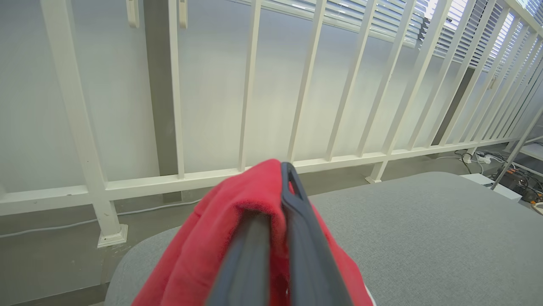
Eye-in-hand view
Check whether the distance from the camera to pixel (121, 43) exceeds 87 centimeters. No
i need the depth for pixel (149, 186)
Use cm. I'd say 58.5 centimeters.
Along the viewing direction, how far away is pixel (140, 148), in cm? 76.8 centimeters, roughly.
